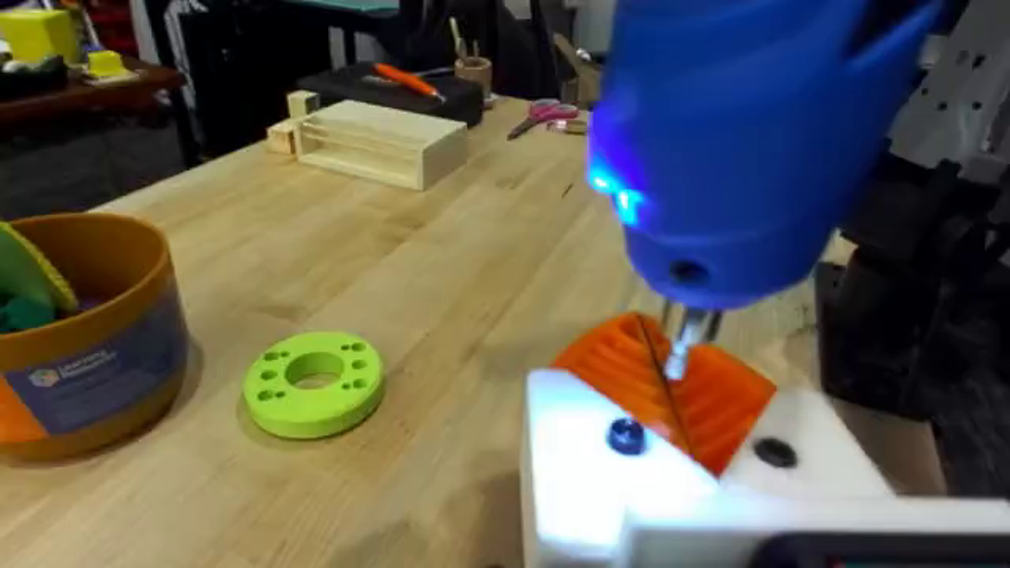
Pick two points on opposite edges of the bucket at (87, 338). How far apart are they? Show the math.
Actual size ≈ 15.3 cm
Opposite edges: (95, 213), (95, 448)
Apparent size = 448 - 213 = 235 px
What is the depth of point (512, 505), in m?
0.32
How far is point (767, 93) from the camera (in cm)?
7.4
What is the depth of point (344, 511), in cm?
31.4
